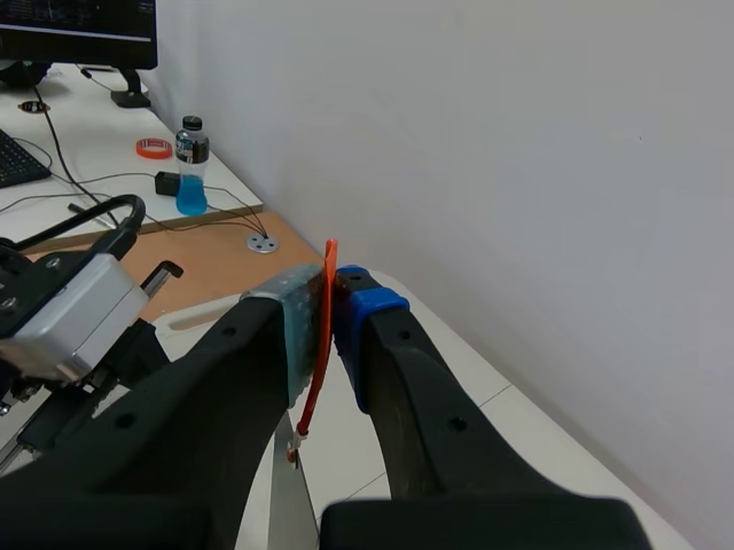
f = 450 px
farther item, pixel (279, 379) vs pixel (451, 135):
pixel (451, 135)
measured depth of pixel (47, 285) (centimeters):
17
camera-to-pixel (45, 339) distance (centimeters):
16
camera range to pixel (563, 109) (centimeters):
57
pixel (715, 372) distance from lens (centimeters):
52
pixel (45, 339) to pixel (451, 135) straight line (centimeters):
64
